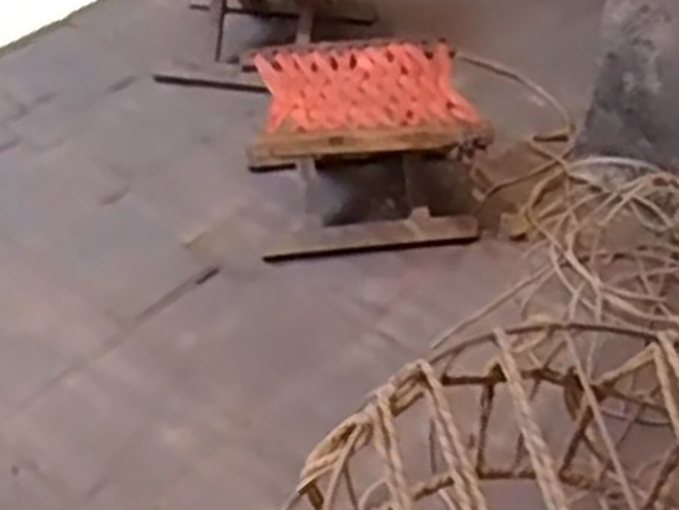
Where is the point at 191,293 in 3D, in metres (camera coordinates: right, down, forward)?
(-0.191, 0.050, 1.364)

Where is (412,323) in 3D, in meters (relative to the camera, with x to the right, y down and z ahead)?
(0.091, 0.086, 1.340)

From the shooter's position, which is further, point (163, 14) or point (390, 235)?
point (163, 14)

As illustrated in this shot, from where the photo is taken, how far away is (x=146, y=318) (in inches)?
51.84

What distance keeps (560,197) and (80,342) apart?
694 millimetres

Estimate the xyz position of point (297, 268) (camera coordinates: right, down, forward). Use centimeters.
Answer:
(-5.7, 1.9, 141.7)

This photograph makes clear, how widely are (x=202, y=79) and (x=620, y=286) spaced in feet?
2.427

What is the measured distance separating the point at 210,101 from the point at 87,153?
8.34 inches

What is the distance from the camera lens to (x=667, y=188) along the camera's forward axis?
56.33 inches

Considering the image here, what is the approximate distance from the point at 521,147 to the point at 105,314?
2.264ft

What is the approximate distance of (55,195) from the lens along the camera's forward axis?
1.507 metres

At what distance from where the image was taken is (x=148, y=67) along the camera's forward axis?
1.771 m

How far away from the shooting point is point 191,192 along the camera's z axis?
1512 millimetres

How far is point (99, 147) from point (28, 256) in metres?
0.267

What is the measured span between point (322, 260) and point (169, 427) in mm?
347

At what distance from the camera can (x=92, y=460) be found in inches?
44.79

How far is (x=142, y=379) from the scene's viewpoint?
124.0cm

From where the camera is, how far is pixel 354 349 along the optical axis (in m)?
1.255

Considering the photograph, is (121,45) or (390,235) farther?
(121,45)

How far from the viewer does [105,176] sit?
1.552m
